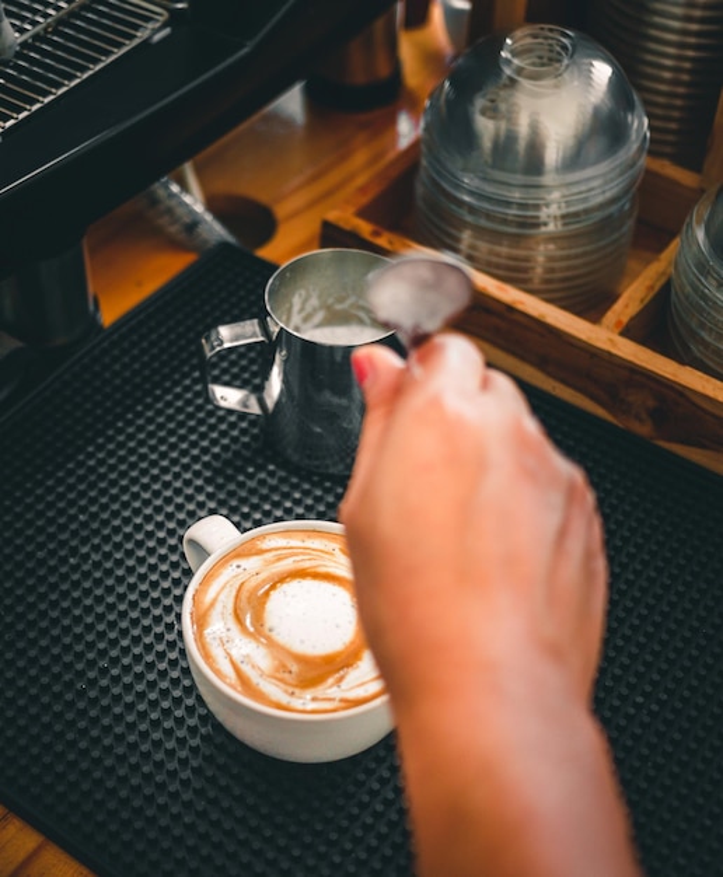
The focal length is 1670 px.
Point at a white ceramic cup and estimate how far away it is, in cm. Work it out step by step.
Position in the image: (251, 710)
Endpoints: (189, 528), (321, 761)
Apparent size = √((321 - 189)² + (761 - 528)²) = 268 px
Real size ≈ 9.8 cm
Depth = focal length × real size / apparent size = 1670 × 9.8 / 268 = 61.1 cm
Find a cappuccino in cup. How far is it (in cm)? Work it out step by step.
Position in the image: (282, 640)
Endpoints: (223, 517), (338, 758)
Apparent size = √((338 - 223)² + (758 - 517)²) = 267 px
Real size ≈ 9.9 cm
Depth = focal length × real size / apparent size = 1670 × 9.9 / 267 = 61.9 cm
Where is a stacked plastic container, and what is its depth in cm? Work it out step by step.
Position in the image: (535, 163)
Endpoints: (521, 28), (549, 300)
Apparent size = √((549 - 521)² + (300 - 28)²) = 273 px
Real size ≈ 13.2 cm
Depth = focal length × real size / apparent size = 1670 × 13.2 / 273 = 80.7 cm
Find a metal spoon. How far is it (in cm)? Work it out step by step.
Position in the image: (418, 296)
Endpoints: (370, 307), (471, 283)
Apparent size = √((471 - 370)² + (307 - 283)²) = 104 px
Real size ≈ 3.4 cm
Depth = focal length × real size / apparent size = 1670 × 3.4 / 104 = 54.6 cm
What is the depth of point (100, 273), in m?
0.907
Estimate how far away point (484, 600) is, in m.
0.486
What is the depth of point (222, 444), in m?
0.780
